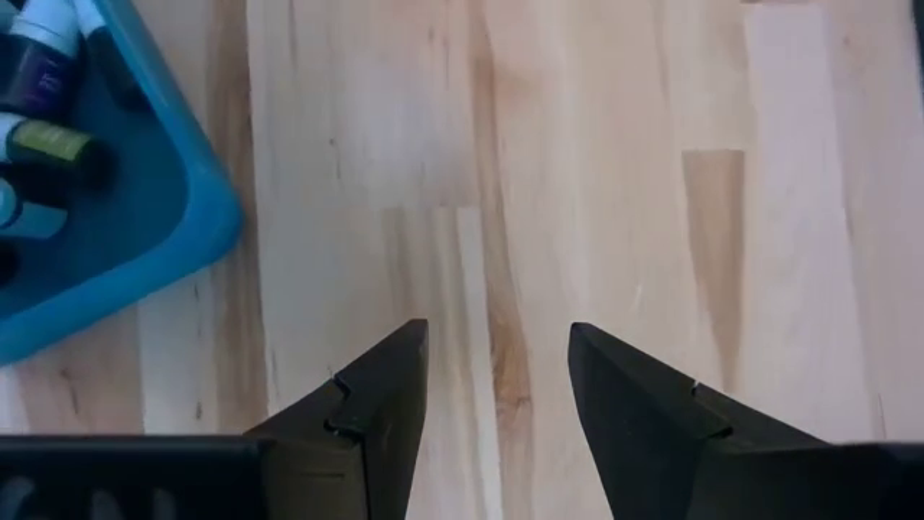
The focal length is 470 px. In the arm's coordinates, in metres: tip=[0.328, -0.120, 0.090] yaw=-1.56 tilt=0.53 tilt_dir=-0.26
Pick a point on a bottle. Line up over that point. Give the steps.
Bottle: at (44, 145)
Where the gripper would land: (460, 344)
Offset right in the picture ≈ -0.144 m
Offset up in the picture ≈ 0.068 m
Picture right, in the arm's axes = (cos(yaw), sin(yaw)) = (cos(-1.56), sin(-1.56)) = (0.011, -1.000)
Picture up, in the arm's axes = (-sin(yaw), cos(yaw)) = (1.000, 0.011)
Move = offset right × picture right + offset up × picture up = -0.144 × (0.011, -1.000) + 0.068 × (1.000, 0.011) = (0.066, 0.145) m
New position = tip + move = (0.328, -0.120) + (0.066, 0.145) = (0.394, 0.025) m
Distance to move = √(0.066² + 0.145²) = 0.159 m
Already lined up (within 0.02 m)? 0.159 ≥ 0.02, so no
